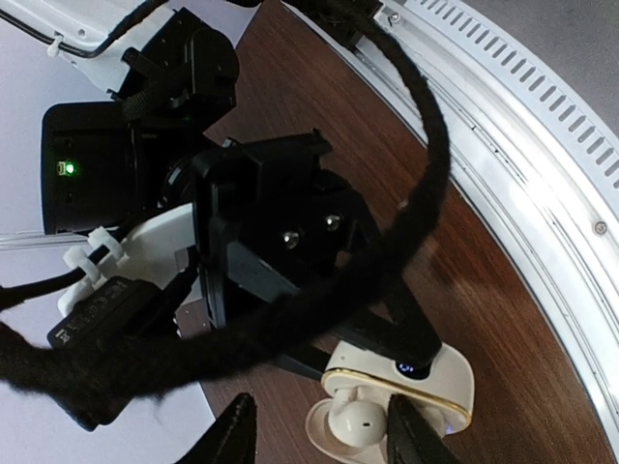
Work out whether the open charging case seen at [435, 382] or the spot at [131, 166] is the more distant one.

Farther: the spot at [131, 166]

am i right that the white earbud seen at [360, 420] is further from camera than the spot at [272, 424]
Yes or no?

no

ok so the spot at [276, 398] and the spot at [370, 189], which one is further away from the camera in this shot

It's the spot at [276, 398].

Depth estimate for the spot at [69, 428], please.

It's about 47.2 cm away.

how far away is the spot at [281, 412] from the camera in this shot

Looks like 46.2 cm.

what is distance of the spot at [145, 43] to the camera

15.2 cm.

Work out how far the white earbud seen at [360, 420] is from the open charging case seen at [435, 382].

It comes to 2.7 cm.

